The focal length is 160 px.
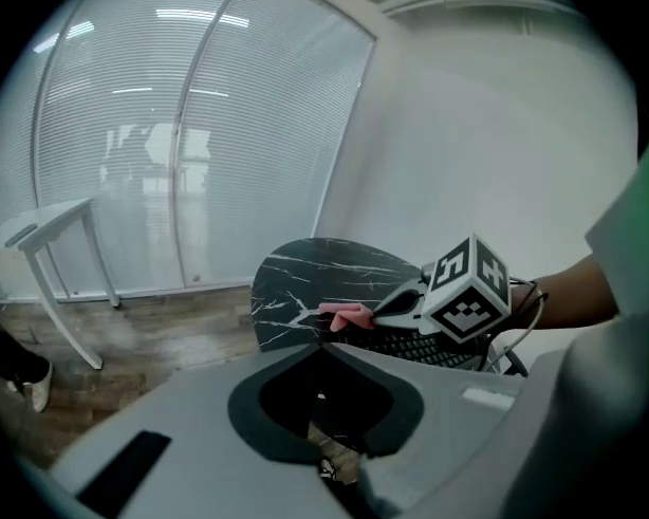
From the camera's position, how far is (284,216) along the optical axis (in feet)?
3.92

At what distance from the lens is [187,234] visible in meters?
0.85

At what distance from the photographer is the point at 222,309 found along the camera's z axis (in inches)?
41.54

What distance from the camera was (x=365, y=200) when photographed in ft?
4.25

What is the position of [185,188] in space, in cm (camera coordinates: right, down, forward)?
(-82.0, -42.4, 72.0)

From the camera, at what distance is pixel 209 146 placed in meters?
0.68

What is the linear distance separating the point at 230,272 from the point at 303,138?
3.728 ft

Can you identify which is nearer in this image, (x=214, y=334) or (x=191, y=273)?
(x=214, y=334)

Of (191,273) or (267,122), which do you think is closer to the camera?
(267,122)

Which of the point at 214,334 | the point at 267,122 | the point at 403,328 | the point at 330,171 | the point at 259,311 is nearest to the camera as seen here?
the point at 403,328

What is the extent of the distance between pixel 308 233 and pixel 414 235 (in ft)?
2.81

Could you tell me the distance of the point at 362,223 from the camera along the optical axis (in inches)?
52.87

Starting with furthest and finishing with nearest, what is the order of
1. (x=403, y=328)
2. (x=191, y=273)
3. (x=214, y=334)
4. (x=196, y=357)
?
(x=191, y=273) → (x=214, y=334) → (x=196, y=357) → (x=403, y=328)

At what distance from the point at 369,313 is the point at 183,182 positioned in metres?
1.14

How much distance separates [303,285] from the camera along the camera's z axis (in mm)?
374

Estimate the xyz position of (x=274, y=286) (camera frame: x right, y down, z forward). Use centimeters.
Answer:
(-11.1, 6.1, 34.0)

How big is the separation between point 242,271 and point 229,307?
0.30m

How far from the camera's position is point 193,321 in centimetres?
86.5

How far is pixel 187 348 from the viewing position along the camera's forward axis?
0.70 metres

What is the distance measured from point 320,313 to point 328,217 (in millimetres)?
1195

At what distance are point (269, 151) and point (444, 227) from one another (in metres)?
1.18

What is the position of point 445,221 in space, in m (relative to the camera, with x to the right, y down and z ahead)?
(0.716, -0.227, 0.806)

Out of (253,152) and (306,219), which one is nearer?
(253,152)
